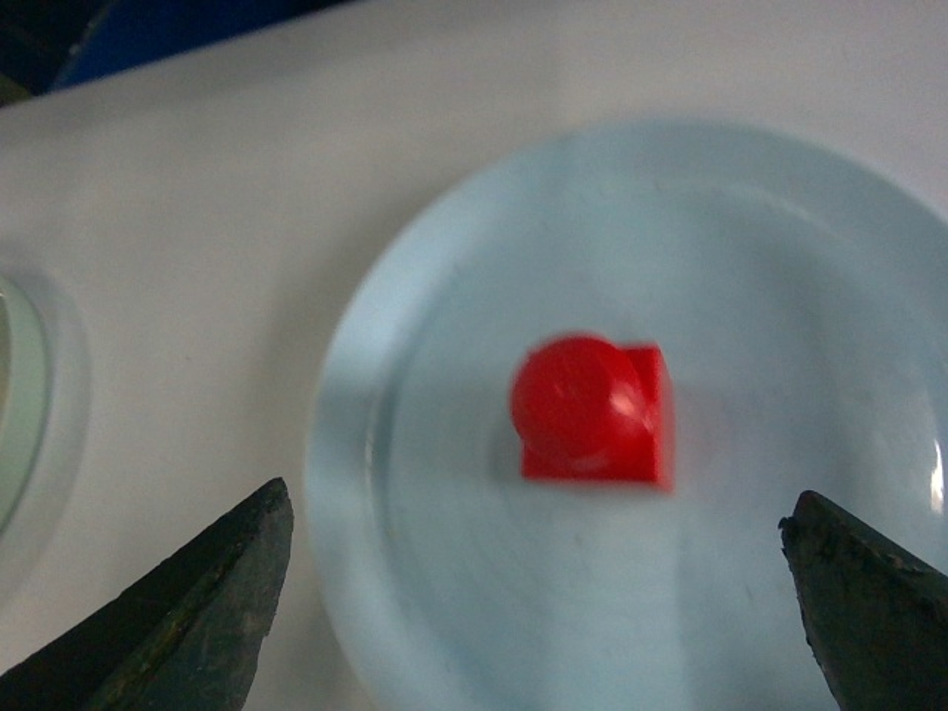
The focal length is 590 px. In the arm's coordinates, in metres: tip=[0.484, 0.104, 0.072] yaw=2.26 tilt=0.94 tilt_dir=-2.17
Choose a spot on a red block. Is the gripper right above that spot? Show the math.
Red block: at (590, 400)
Where the gripper would land: (606, 533)
Gap right in the picture: about 0.008 m, ignoring height (the point only appears left of the landing spot because of the viewpoint)
Gap up in the picture: about 0.021 m
Picture right, in the arm's axes = (cos(yaw), sin(yaw)) = (cos(2.26), sin(2.26)) = (-0.636, 0.772)
Picture up, in the arm's axes = (-sin(yaw), cos(yaw)) = (-0.772, -0.636)
Move = gap right * picture right + gap up * picture up = 0.008 * (-0.636, 0.772) + 0.021 * (-0.772, -0.636) = (-0.021, -0.007) m
Target = tip + move = (0.484, 0.104) + (-0.021, -0.007) = (0.463, 0.097) m
Length of the move = sqrt((-0.021)^2 + (-0.007)^2) = 0.022 m
Lined up (within 0.02 m)? 0.022 >= 0.02, so no
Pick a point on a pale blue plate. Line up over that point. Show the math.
Pale blue plate: at (785, 274)
Where the gripper would land: (606, 533)
Gap right in the picture: about 0.053 m
Gap up in the picture: about 0.065 m
Picture right, in the arm's axes = (cos(yaw), sin(yaw)) = (cos(2.26), sin(2.26)) = (-0.636, 0.772)
Picture up, in the arm's axes = (-sin(yaw), cos(yaw)) = (-0.772, -0.636)
Move = gap right * picture right + gap up * picture up = 0.053 * (-0.636, 0.772) + 0.065 * (-0.772, -0.636) = (-0.084, 0.000) m
Target = tip + move = (0.484, 0.104) + (-0.084, 0.000) = (0.400, 0.104) m
Length of the move = sqrt((-0.084)^2 + 0.000^2) = 0.084 m
Already lined up (within 0.02 m)? 0.084 >= 0.02, so no
